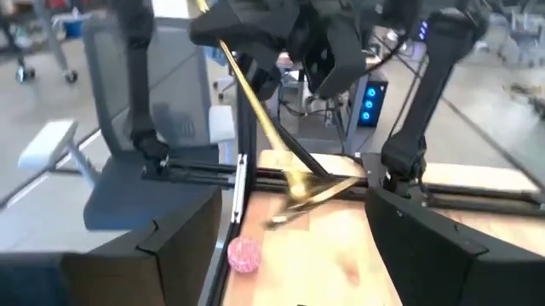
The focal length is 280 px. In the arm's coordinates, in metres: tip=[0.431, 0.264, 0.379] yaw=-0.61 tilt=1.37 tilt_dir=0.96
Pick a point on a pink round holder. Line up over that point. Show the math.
Pink round holder: at (244, 253)
Going straight down, the gripper lands: below the image
Offset right in the image ≈ -0.060 m
Offset up in the image ≈ 0.241 m
Image right, in the arm's axes = (cos(yaw), sin(yaw)) = (cos(-0.61), sin(-0.61)) = (0.820, -0.573)
Image up, in the arm's axes = (-sin(yaw), cos(yaw)) = (0.573, 0.820)
Move = offset right × image right + offset up × image up = -0.060 × (0.820, -0.573) + 0.241 × (0.573, 0.820) = (0.089, 0.232) m
New position = tip + move = (0.431, 0.264) + (0.089, 0.232) = (0.520, 0.496) m
Distance to move = √(0.089² + 0.232²) = 0.248 m
Lined up to begin with (within 0.02 m)? 0.248 ≥ 0.02, so no
